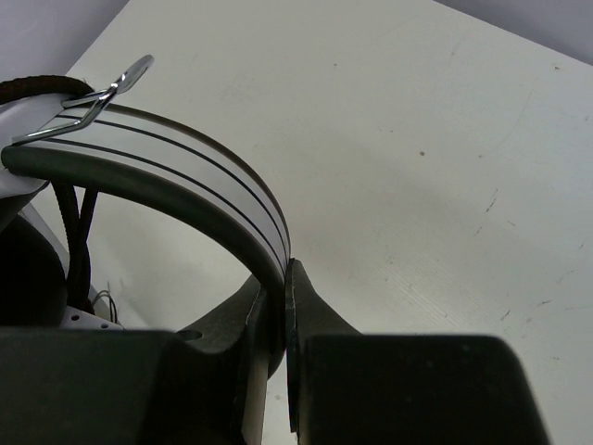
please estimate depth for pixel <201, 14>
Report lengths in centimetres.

Estimated at 69.8 centimetres.

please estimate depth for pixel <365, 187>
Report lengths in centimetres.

Estimated at 51.0 centimetres.

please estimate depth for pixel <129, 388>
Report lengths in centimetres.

Estimated at 3.1 centimetres.

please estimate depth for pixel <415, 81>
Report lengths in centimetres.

Estimated at 53.1 centimetres.

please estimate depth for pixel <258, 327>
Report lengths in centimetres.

Estimated at 8.0 centimetres.

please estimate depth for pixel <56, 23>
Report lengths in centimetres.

Estimated at 73.1 centimetres.

